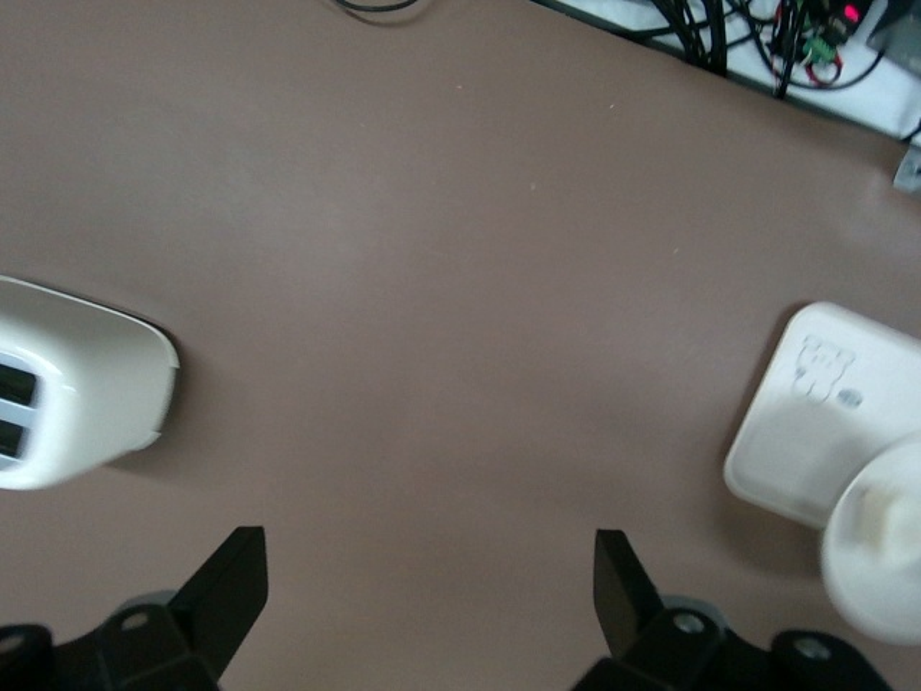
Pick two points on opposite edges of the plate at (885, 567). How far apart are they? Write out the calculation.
Physical size ≈ 19.6 cm
Opposite edges: (870, 462), (870, 635)
Size in pixels = 635 - 462 = 173 px
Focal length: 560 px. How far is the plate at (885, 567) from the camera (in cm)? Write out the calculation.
Depth = focal length * physical size / size in pixels = 560 * 19.6 / 173 = 63.4 cm
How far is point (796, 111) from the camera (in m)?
0.566
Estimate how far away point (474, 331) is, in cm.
57.6
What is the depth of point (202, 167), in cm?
55.3
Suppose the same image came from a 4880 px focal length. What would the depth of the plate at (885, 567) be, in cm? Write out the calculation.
Depth = focal length * physical size / size in pixels = 4880 * 19.6 / 173 = 552.9 cm
